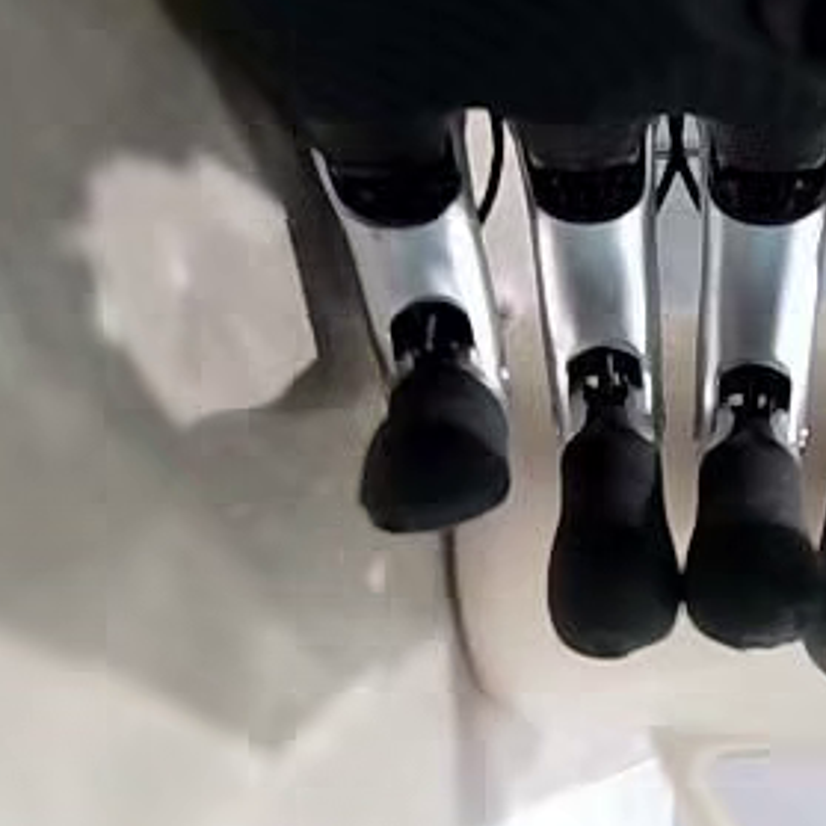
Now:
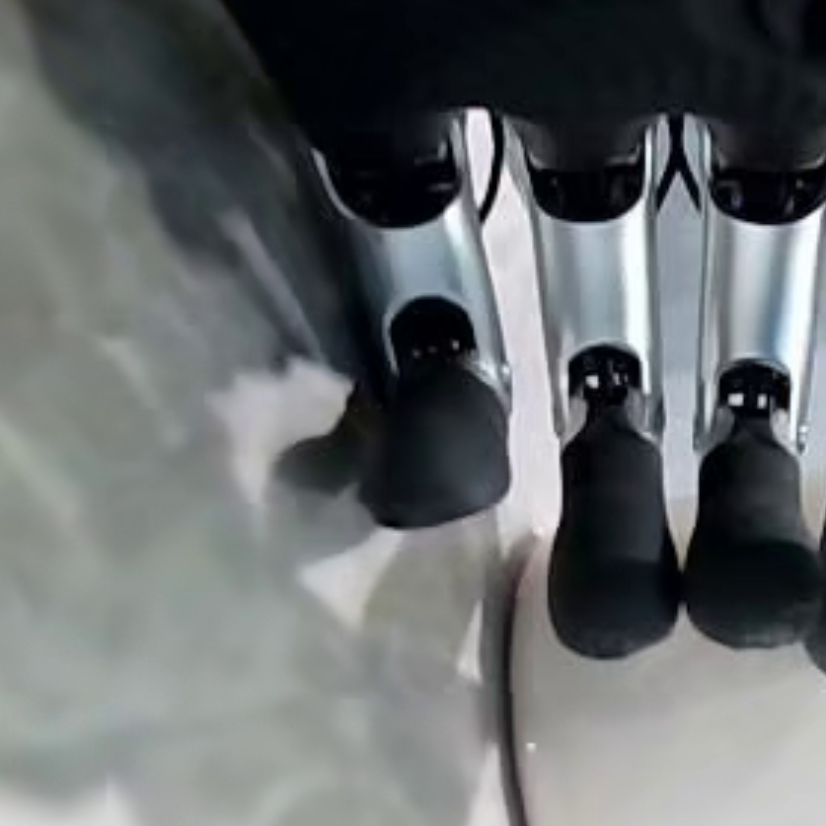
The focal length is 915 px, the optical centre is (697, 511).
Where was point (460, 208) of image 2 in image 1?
on the gripper
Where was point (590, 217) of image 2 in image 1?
on the gripper
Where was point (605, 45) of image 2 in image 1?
on the gripper
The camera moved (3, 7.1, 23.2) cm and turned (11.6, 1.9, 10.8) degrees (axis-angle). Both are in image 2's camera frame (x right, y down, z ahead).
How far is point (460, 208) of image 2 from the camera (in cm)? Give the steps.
In image 1: it moves with the camera, so can't triangulate
Depth by eye ~ 11.9 cm
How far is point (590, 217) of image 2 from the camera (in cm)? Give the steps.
In image 1: it moves with the camera, so can't triangulate
Depth by eye ~ 12.2 cm
